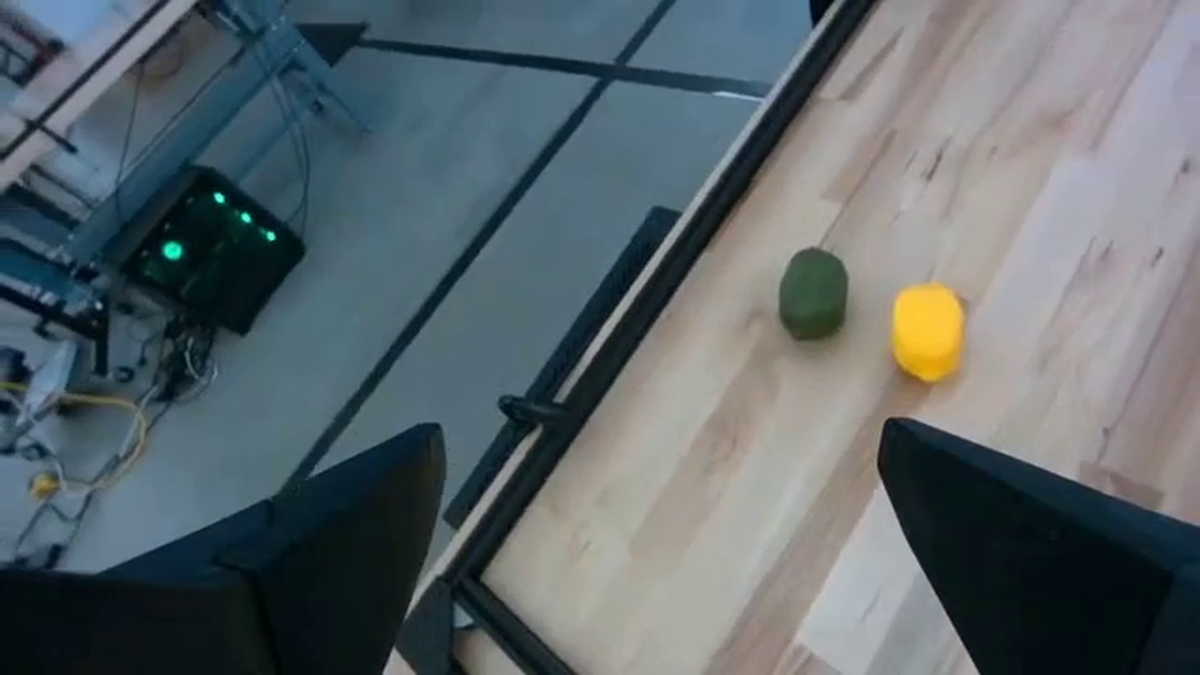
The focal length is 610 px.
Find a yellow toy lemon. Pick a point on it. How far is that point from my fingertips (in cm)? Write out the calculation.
Where the fingertips would meet: at (662, 450), depth: about 11.0 cm
Yellow toy lemon: at (927, 312), depth: about 40.5 cm
Forward = object depth - fingertip depth = 40.5 - 11.0 = 29.5 cm
Right of the fingertips: about 20.5 cm
Down from the fingertips: about -4.0 cm
Straight-line distance = sqrt(forward^2 + right^2 + down^2) = sqrt(29.5^2 + 20.5^2 + (-4.0)^2) = 36.1 cm
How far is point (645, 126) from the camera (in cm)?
206.6
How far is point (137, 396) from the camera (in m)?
2.674
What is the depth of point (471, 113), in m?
2.634
